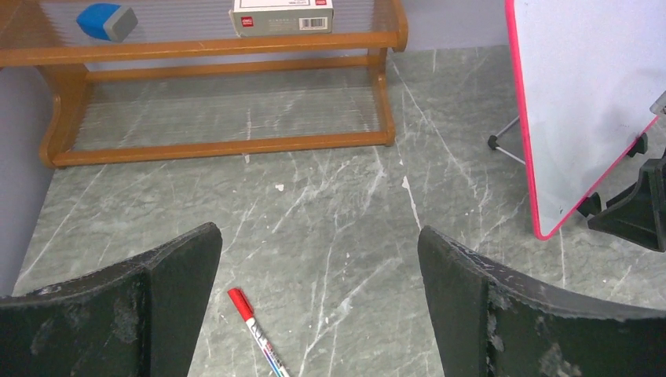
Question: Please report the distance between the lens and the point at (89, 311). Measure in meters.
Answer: 0.069

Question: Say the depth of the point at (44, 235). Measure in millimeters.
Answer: 435

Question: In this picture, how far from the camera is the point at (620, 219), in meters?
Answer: 0.381

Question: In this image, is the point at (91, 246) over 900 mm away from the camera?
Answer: No

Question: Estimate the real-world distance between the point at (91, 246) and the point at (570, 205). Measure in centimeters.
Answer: 61.4

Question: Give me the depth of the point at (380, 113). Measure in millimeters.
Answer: 527

